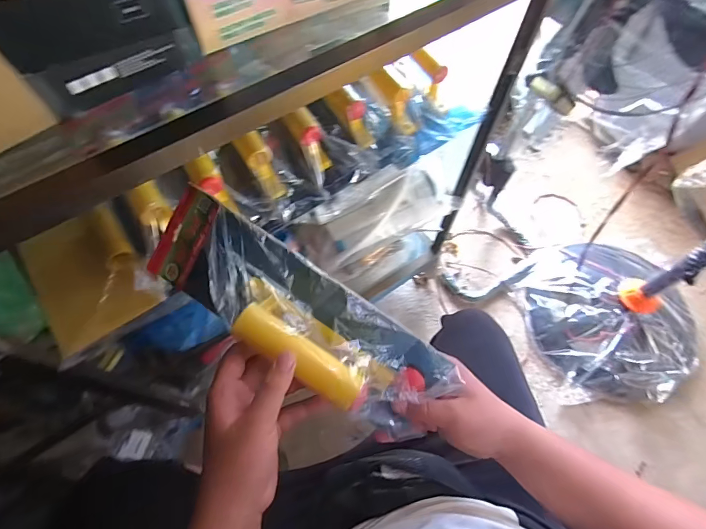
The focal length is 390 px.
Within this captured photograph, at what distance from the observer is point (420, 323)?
1223 millimetres

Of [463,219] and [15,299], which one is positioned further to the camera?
[463,219]

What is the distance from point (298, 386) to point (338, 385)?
0.042 metres

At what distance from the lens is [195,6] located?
1.089ft

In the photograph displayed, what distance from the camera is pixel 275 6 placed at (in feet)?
1.195

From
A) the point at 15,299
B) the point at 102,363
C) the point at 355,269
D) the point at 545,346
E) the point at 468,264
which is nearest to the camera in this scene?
the point at 15,299

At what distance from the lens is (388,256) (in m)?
1.068

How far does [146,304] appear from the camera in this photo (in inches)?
20.07

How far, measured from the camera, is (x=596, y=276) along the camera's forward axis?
1218 mm

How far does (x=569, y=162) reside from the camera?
4.892 ft

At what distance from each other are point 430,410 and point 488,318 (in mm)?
358

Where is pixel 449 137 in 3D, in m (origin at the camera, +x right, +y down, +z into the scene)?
(0.154, -0.204, 0.630)

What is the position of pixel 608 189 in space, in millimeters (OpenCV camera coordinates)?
(918, -271, 1417)

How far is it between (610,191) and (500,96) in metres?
1.057

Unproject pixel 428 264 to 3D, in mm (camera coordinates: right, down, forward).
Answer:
(214, -1, 1113)

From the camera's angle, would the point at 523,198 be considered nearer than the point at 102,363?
No

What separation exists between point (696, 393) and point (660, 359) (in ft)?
0.452

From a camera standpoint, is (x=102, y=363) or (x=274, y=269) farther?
(x=102, y=363)

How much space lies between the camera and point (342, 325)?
15.03 inches

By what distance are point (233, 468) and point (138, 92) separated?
57.1cm

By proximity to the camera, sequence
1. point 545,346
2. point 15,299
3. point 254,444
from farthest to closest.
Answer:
point 545,346
point 15,299
point 254,444

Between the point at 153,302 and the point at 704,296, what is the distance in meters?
1.594

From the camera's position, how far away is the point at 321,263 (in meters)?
0.788
